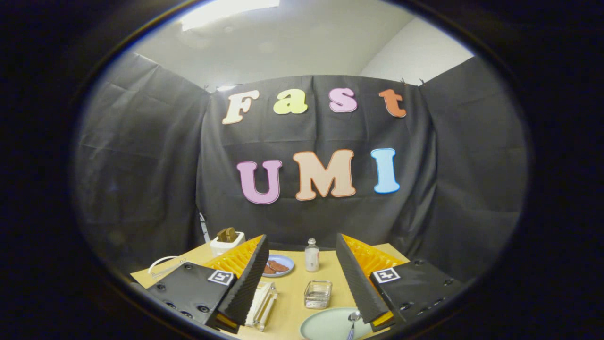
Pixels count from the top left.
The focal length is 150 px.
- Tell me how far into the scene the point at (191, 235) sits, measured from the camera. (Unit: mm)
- 850 millimeters
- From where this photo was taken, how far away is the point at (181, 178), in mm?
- 846 millimeters
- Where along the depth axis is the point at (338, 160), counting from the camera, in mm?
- 918 millimeters
